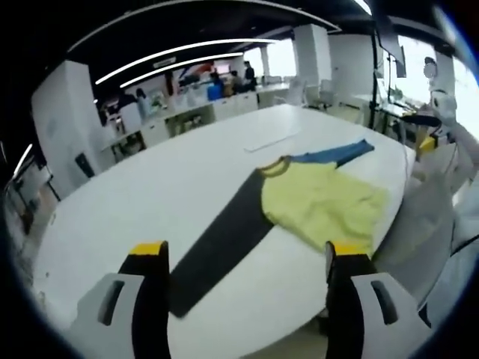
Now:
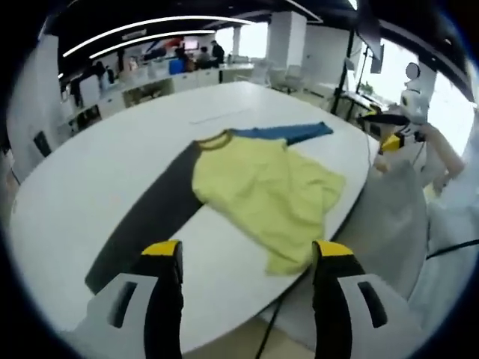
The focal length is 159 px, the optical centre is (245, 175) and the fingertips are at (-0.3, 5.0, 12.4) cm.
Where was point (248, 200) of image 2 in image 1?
[311, 219]
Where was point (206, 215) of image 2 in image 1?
[277, 234]
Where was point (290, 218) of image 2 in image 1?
[346, 232]
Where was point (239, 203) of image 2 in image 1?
[304, 223]
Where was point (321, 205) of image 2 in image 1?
[369, 219]
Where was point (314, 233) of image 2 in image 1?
[365, 243]
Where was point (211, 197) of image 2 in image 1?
[280, 219]
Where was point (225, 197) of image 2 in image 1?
[293, 219]
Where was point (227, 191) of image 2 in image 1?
[293, 212]
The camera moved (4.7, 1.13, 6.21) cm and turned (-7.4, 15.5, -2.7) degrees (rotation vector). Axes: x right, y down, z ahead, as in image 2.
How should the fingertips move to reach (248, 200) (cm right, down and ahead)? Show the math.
Same point in image 1: (311, 219)
Lens distortion: too large to triangulate
Estimated depth ~ 31.3 cm
Right of the camera = (x - centre x) * depth / focal length = (248 - 245) * 31.3 / 159 = 0.6 cm
Down from the camera = (y - centre y) * depth / focal length = (200 - 175) * 31.3 / 159 = 4.9 cm
From the fingertips = (right, down, depth) - fingertips = (0.6, 4.9, 31.3) - (-0.3, 5.0, 12.4) = (0.9, -0.1, 18.9) cm
Between the fingers? no
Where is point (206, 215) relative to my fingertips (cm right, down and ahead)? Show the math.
Same point in image 1: (277, 234)
Lens distortion: too large to triangulate
Estimated depth ~ 28.8 cm
Right of the camera ~ -7.3 cm
Down from the camera ~ 7.5 cm
From the fingertips = (right, down, depth) - fingertips = (-7.3, 7.5, 28.8) - (-0.3, 5.0, 12.4) = (-7.0, 2.5, 16.4) cm
Between the fingers? no
